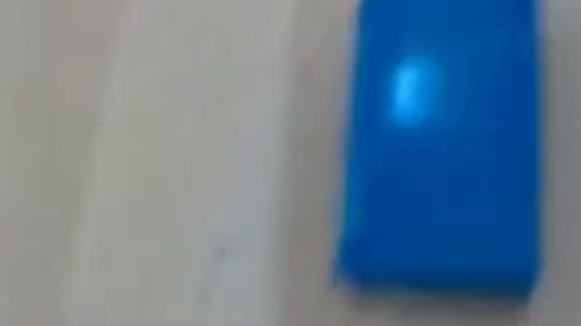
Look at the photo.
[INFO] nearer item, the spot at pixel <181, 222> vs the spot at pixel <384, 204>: the spot at pixel <384, 204>
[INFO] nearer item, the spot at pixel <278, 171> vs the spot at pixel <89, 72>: the spot at pixel <278, 171>
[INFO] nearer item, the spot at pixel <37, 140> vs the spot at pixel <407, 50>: the spot at pixel <407, 50>
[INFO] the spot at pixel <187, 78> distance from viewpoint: 15.8 centimetres
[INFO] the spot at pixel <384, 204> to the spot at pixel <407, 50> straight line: 3.0 centimetres
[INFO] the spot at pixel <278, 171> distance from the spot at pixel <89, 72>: 5.8 centimetres
